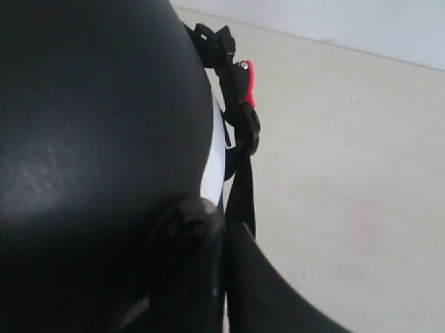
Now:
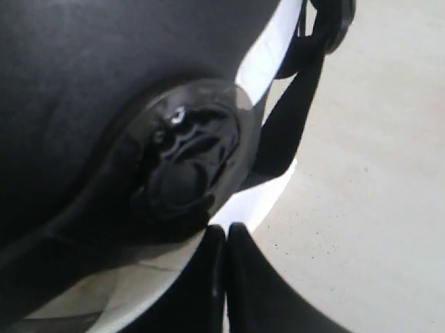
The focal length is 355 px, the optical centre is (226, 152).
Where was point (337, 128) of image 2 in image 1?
[278, 233]
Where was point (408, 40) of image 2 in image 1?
[331, 154]
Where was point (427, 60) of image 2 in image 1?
[348, 171]
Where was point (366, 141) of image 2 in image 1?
[303, 245]
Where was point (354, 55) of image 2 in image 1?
[288, 166]
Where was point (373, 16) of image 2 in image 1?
[302, 133]
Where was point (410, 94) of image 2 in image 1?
[337, 201]
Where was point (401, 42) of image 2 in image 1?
[326, 155]
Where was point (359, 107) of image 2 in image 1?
[295, 213]
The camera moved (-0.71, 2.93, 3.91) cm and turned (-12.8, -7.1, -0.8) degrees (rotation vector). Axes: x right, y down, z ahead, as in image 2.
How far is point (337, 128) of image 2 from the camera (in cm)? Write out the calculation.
Match in image 1: (278, 233)
Lens distortion: small
Without the rotation = (278, 233) rotated by (12.8, 7.1, 0.8) degrees = (322, 154)
Disparity in y = 154 - 128 = 26 px
Pixels from centre = 154 - 152 = 2 px
Depth = (focal length * move down - pixels from centre * move ahead) / disparity = (355 * 2.93 - 2 * 3.91) / 26 = (1040.15 - 7.82) / 26 = 1032.33 / 26 = 39.7 cm
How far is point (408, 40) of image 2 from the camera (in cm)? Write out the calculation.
Match in image 1: (331, 154)
Lens distortion: small
Without the rotation = (331, 154) rotated by (12.8, 7.1, 0.8) degrees = (385, 73)
Disparity in y = 73 - 40 = 33 px
Pixels from centre = 73 - 152 = -79 px
Depth = (focal length * move down - pixels from centre * move ahead) / disparity = (355 * 2.93 - (-79) * 3.91) / 33 = (1040.15 - (-308.89)) / 33 = 1349.04 / 33 = 40.9 cm
